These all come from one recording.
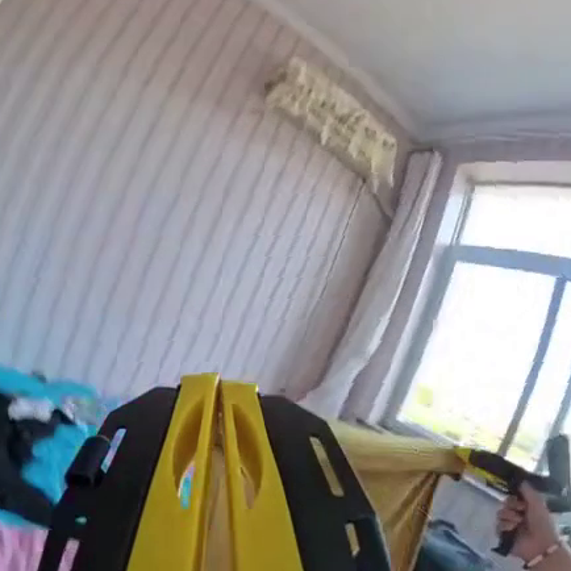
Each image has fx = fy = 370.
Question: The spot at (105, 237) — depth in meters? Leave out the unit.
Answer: 1.99

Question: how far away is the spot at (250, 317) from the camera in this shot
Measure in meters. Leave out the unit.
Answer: 2.58

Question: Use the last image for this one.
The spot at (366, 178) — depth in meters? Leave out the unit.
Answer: 2.90

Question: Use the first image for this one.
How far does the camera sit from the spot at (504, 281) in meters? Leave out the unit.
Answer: 2.54

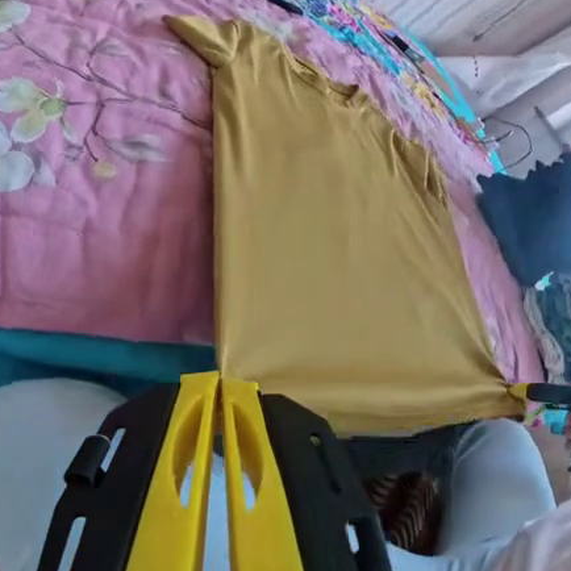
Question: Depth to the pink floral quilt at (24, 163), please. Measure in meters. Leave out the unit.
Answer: 0.25

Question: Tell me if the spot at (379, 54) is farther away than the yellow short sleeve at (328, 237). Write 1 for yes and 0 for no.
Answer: 1

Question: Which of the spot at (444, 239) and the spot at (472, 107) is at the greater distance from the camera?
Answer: spot at (472, 107)

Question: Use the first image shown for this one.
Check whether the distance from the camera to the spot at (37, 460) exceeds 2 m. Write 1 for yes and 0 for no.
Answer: 0

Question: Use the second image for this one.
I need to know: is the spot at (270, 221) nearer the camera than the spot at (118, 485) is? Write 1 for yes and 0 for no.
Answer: 0

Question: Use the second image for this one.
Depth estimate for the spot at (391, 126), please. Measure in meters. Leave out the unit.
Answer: 0.78

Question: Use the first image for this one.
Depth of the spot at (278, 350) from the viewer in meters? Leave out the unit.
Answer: 2.74

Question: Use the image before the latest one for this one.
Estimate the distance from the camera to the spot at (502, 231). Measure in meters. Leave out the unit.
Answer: 2.74

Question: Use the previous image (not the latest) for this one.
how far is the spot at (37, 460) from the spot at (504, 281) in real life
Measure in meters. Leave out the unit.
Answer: 3.03

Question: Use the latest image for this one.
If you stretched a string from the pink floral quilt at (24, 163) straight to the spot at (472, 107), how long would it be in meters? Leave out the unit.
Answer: 2.78

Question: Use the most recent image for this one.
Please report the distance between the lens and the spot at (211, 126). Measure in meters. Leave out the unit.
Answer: 0.42

